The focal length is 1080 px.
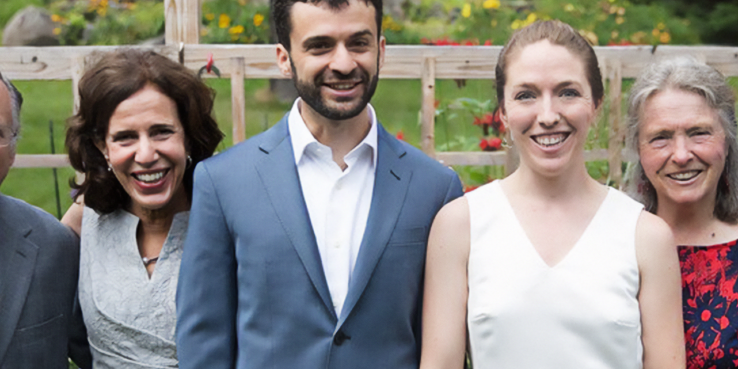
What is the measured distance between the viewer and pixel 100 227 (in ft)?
9.36

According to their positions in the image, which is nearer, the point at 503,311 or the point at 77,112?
the point at 503,311

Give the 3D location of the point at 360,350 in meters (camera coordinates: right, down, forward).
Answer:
(-0.02, 0.38, 2.46)

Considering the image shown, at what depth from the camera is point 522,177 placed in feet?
8.31

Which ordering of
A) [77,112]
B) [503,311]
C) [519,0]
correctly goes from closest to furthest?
[503,311], [77,112], [519,0]

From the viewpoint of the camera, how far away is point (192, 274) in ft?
8.20

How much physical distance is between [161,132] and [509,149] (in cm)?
178

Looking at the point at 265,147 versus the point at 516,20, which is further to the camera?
the point at 516,20

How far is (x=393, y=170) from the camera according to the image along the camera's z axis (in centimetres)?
259

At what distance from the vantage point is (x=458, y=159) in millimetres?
4304

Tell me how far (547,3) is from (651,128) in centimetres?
1464

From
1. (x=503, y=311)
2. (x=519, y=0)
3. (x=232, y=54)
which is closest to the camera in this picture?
(x=503, y=311)

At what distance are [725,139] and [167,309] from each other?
1433mm

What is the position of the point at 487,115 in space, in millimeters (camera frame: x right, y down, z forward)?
(548, -315, 4980)

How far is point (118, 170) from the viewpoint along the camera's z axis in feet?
9.00

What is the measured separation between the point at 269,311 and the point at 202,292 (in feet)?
0.52

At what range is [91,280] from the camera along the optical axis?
275 cm

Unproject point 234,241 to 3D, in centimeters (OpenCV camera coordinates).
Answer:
(-31, 13, 253)

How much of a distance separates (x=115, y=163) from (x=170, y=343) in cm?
47

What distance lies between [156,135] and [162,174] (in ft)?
0.33

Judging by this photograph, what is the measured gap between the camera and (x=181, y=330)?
2.50 meters

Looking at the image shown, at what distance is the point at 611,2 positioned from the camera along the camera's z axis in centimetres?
1577
